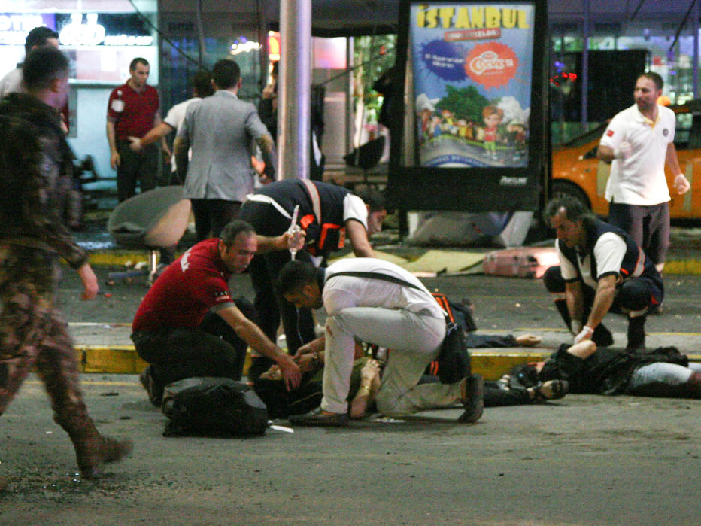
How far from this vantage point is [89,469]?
30.1ft

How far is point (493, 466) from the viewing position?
9.84 meters

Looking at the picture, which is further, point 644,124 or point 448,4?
point 448,4

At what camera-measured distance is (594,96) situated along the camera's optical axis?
3182 cm

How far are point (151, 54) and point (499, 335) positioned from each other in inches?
839

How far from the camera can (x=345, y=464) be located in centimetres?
995

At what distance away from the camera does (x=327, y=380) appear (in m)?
11.9

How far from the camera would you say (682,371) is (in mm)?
13216

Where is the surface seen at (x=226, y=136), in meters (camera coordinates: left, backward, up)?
(0.91, -16.47, 0.92)

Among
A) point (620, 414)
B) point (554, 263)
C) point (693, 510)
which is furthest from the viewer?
point (554, 263)

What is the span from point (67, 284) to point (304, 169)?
6962mm

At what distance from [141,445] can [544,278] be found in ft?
17.7

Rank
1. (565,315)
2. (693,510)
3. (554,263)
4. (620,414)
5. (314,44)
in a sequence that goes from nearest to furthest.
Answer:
1. (693,510)
2. (620,414)
3. (565,315)
4. (554,263)
5. (314,44)

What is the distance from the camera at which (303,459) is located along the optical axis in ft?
33.5

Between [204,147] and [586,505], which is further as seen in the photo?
[204,147]

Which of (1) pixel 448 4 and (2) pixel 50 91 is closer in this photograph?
(2) pixel 50 91

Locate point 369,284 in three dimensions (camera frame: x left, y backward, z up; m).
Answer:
(-0.10, -12.08, -0.12)

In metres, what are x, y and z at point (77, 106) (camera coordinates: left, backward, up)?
(4.52, -37.35, 2.59)

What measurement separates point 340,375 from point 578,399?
84.5 inches

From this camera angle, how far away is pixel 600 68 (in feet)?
102

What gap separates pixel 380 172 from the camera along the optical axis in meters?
31.4

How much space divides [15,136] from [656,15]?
2374cm

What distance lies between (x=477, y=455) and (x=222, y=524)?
2.60m
